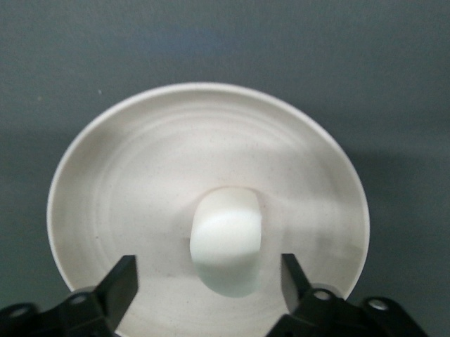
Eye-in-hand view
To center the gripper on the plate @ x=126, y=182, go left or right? Easy: left.
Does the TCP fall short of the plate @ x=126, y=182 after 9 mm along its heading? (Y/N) Y
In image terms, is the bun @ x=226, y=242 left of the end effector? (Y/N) N
